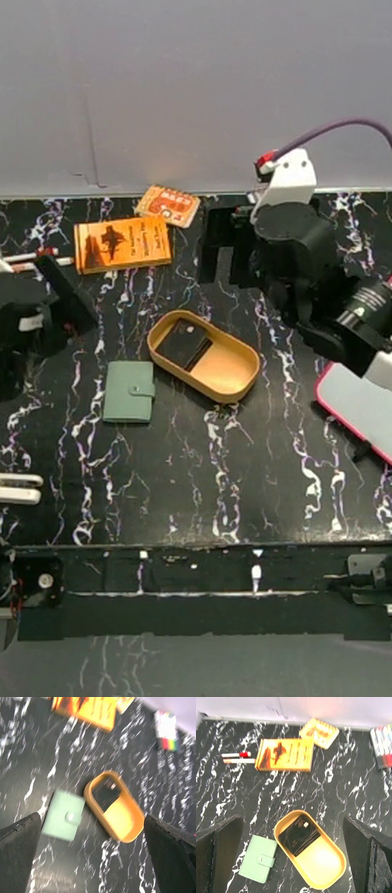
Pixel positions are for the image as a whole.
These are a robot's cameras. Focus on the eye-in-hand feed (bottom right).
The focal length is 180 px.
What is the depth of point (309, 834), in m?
0.44
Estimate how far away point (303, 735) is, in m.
0.59
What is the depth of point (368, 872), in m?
0.09
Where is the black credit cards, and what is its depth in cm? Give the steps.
Position in the image: (298, 835)
Edge pixels: (285, 847), (312, 823)
Size in pixels = √((312 - 285)² + (847 - 823)²) = 36 px
True size ≈ 8.9 cm
Depth = focal length × true size / size in pixels = 180 × 8.9 / 36 = 44.5 cm
